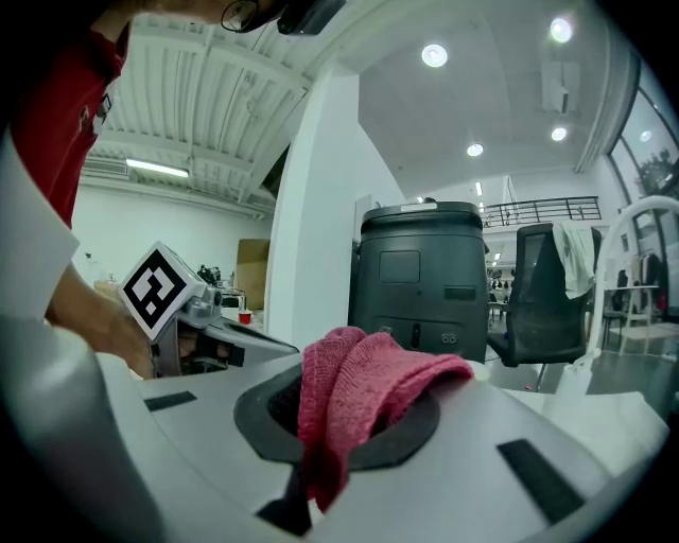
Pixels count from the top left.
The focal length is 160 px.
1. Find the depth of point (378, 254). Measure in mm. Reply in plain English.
Point (378, 254) sits 644 millimeters from the camera.
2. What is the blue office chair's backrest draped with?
The chair is black, not blue; a pale cloth hangs on it.
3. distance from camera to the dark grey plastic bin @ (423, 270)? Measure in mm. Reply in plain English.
The range from the camera to the dark grey plastic bin @ (423, 270) is 549 millimeters.
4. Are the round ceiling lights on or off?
On
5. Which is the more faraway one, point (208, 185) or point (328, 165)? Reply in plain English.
In terms of distance to the camera, between point (208, 185) and point (328, 165) the larger belongs to point (208, 185).
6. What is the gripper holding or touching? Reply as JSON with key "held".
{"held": "pinkish-red cloth"}
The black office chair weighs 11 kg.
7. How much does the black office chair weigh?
11 kg
